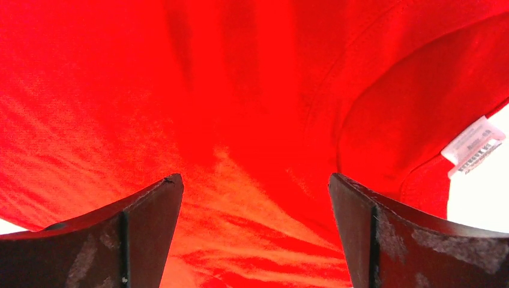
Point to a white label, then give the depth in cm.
<474, 147>, 14 cm
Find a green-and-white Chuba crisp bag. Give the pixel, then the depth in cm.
green-and-white Chuba crisp bag not found
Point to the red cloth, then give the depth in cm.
<240, 108>, 16 cm
